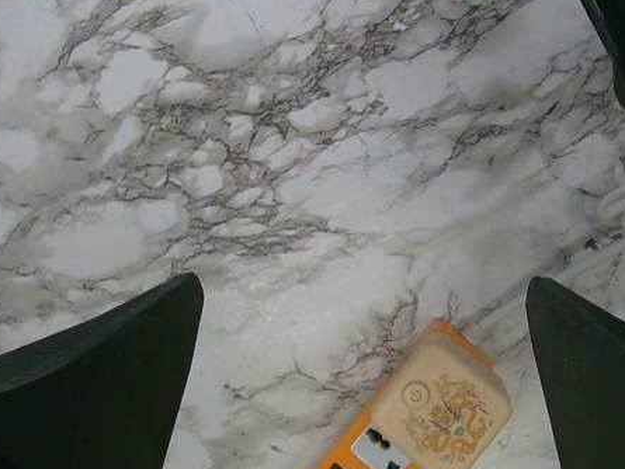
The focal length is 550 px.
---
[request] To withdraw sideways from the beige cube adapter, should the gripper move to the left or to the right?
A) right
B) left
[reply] B
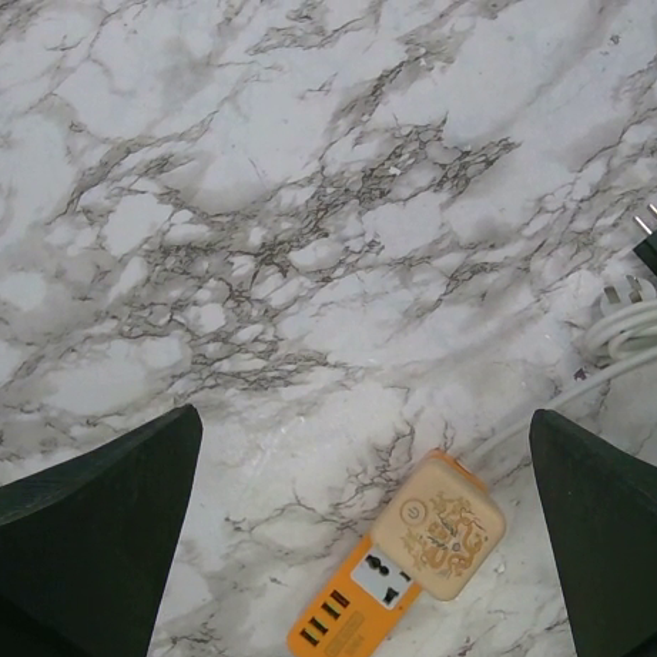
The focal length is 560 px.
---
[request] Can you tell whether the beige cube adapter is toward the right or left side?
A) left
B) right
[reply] B
